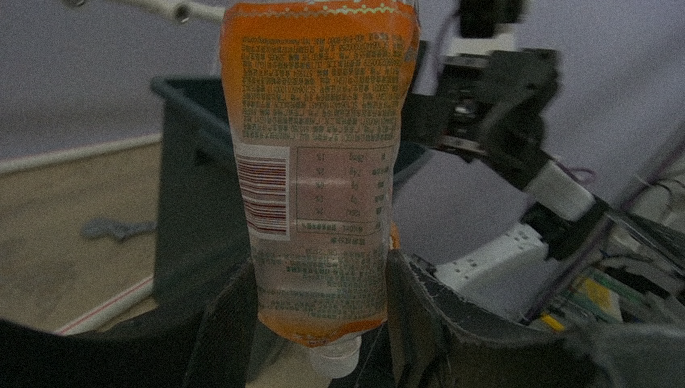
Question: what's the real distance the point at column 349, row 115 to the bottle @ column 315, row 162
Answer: approx 0.8 in

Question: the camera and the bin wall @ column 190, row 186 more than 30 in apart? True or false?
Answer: false

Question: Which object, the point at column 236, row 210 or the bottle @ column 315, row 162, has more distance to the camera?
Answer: It would be the point at column 236, row 210.

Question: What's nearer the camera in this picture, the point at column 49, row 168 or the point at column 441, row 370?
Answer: Should be the point at column 441, row 370.

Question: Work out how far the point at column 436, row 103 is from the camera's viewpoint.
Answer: 12.4 in or so.

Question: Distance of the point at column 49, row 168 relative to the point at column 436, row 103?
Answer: Approximately 30.4 in.

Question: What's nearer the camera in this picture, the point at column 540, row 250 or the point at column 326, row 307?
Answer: Pretty sure it's the point at column 326, row 307.

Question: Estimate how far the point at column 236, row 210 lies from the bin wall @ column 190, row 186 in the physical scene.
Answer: approx 2.7 in

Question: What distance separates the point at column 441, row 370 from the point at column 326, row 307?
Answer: It's about 2.7 in.

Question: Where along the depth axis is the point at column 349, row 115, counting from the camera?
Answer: Approximately 4.5 in.

